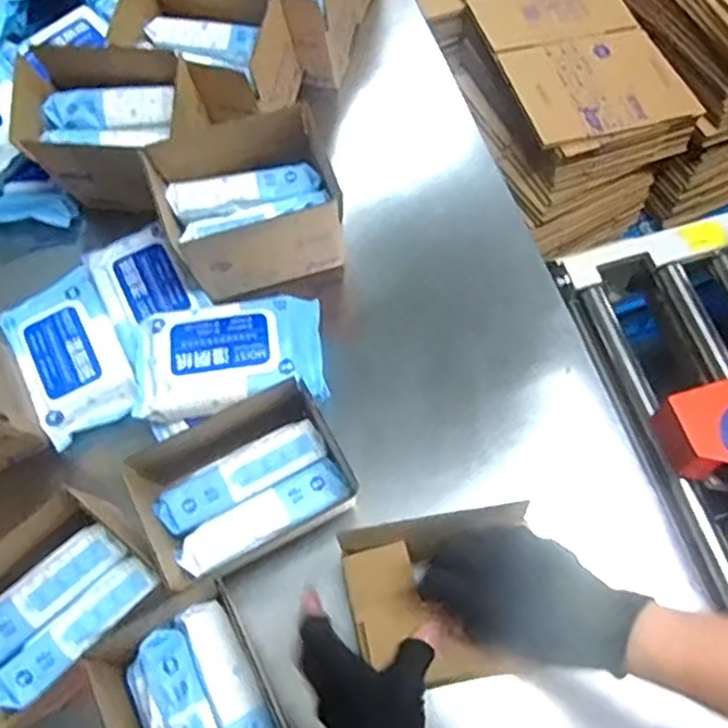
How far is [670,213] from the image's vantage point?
109.1 centimetres

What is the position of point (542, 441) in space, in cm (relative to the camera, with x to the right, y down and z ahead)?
(18.4, 8.0, 73.4)

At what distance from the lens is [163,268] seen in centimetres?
76.5

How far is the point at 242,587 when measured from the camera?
2.218 ft

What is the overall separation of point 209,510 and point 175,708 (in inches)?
5.89

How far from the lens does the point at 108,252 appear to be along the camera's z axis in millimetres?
787

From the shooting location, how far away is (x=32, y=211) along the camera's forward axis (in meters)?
0.838

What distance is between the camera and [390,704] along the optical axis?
0.489 meters

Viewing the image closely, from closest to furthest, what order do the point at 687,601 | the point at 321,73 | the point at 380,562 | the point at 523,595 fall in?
1. the point at 523,595
2. the point at 380,562
3. the point at 687,601
4. the point at 321,73

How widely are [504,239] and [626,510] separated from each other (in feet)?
1.012

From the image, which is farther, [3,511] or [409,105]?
[409,105]

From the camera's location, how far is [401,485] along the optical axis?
716 mm

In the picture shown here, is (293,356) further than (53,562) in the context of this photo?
Yes

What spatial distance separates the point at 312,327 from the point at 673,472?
0.391 meters

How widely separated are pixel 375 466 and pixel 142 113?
1.453 feet

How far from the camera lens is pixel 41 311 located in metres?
0.756

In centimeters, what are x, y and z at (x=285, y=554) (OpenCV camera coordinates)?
(-7.6, 18.4, 68.8)

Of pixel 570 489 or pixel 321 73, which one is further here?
pixel 321 73

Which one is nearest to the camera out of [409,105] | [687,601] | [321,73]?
[687,601]

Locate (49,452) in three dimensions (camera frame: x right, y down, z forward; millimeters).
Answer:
(-322, 91, 730)

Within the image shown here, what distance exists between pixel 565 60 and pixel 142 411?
0.695m

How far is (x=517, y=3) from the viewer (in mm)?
970

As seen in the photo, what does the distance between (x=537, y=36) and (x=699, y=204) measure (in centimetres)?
37.9
